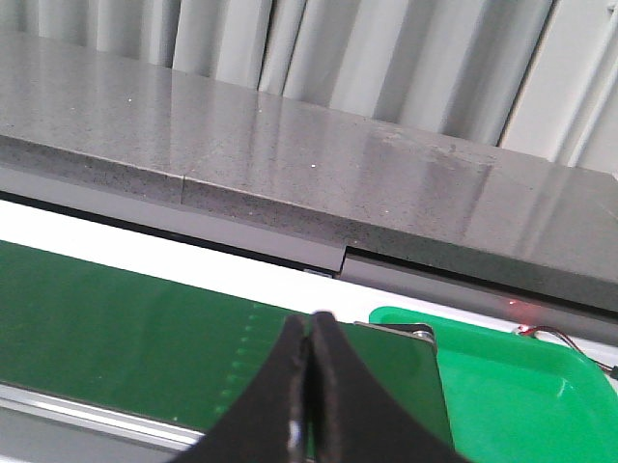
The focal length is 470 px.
Which would the camera see as farther away: the point at (423,109) or the point at (414,331)?
Answer: The point at (423,109)
The point at (45,301) is how far from the camera?
Answer: 38.7 cm
Give the depth of the point at (208,389) relative to the camera.
Answer: 34.2 cm
Estimate the true distance between the point at (394,87) and the point at (45,301).
Answer: 93.7 cm
what depth is the point at (394,87) at
Answer: 113.3 cm
Calculate the distance from the point at (423,109) to the point at (414,331).
Answer: 80.8 cm
